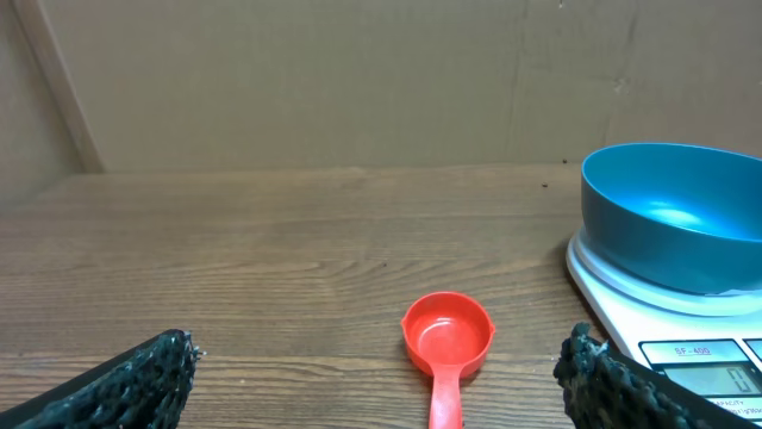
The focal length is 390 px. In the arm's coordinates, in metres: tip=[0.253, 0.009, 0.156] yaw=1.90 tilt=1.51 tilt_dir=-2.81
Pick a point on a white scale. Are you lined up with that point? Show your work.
White scale: at (667, 322)
Spot straight below the gripper: below the picture
Error right in the picture ~ 0.207 m
Error up in the picture ~ 0.141 m
Picture right, in the arm's axes = (cos(yaw), sin(yaw)) = (cos(1.90), sin(1.90)) = (-0.323, 0.946)
Picture up, in the arm's axes = (-sin(yaw), cos(yaw)) = (-0.946, -0.323)
Move = error right * picture right + error up * picture up = 0.207 * (-0.323, 0.946) + 0.141 * (-0.946, -0.323) = (-0.200, 0.150) m
New position = tip + move = (0.253, 0.009) + (-0.200, 0.150) = (0.053, 0.159) m
Length of the move = sqrt((-0.200)**2 + 0.150**2) = 0.250 m
Lined up (within 0.02 m)? 0.250 >= 0.02, so no
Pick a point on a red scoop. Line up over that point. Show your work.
Red scoop: at (447, 340)
Spot straight below the gripper: below the picture
Error right in the picture ~ 0.046 m
Error up in the picture ~ 0.145 m
Picture right, in the arm's axes = (cos(yaw), sin(yaw)) = (cos(1.90), sin(1.90)) = (-0.323, 0.946)
Picture up, in the arm's axes = (-sin(yaw), cos(yaw)) = (-0.946, -0.323)
Move = error right * picture right + error up * picture up = 0.046 * (-0.323, 0.946) + 0.145 * (-0.946, -0.323) = (-0.152, -0.003) m
New position = tip + move = (0.253, 0.009) + (-0.152, -0.003) = (0.101, 0.006) m
Length of the move = sqrt((-0.152)**2 + (-0.003)**2) = 0.152 m
Already lined up (within 0.02 m)? 0.152 >= 0.02, so no
